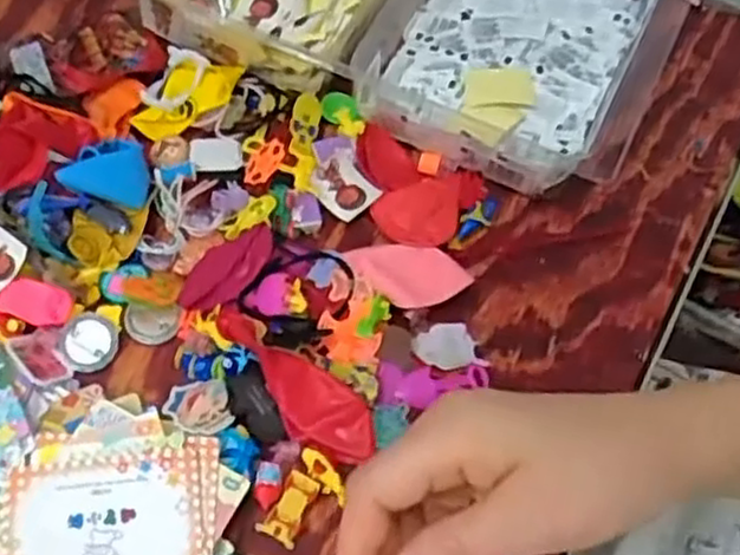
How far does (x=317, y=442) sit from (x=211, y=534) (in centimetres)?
6.8

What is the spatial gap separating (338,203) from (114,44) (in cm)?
17.8

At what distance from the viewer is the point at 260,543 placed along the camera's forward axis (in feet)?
1.31

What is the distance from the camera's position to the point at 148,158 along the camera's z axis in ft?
1.58

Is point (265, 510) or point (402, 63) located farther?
point (402, 63)

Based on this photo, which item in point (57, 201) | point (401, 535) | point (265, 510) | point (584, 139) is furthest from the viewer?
point (584, 139)

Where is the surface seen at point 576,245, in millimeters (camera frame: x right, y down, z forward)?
(116, -19, 493)

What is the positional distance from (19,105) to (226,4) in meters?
0.15

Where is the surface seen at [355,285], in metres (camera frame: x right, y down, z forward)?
(-0.008, 0.004, 0.454)

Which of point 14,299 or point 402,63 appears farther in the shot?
point 402,63

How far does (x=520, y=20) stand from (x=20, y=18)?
0.33m

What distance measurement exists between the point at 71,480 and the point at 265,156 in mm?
207

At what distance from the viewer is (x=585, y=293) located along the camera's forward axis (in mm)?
473

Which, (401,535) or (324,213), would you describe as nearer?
(401,535)

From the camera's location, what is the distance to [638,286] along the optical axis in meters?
0.48

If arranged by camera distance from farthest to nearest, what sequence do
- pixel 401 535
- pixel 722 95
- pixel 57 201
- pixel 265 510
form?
1. pixel 722 95
2. pixel 57 201
3. pixel 265 510
4. pixel 401 535

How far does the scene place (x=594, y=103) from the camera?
50.9 centimetres

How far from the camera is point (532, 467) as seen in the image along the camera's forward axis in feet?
0.99

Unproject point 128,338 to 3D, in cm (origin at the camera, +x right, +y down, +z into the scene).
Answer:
(-12.9, 3.2, 44.4)

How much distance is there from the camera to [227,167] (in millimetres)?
492

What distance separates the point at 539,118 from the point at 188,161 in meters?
0.20

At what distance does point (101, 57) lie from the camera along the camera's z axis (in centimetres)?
50.8

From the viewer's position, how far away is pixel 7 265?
432 mm
